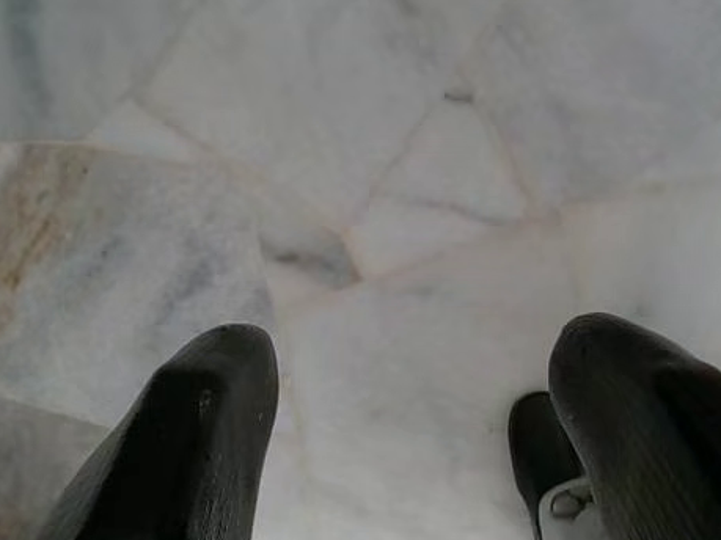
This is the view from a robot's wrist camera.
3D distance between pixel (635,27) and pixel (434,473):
52.8 cm.
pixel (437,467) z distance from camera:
66.8 cm.
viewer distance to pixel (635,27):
70.0 cm.
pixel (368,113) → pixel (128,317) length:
36.6 cm.
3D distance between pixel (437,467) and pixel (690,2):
56.9 cm.
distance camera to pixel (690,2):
69.5 cm.
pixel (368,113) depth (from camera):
73.8 cm.
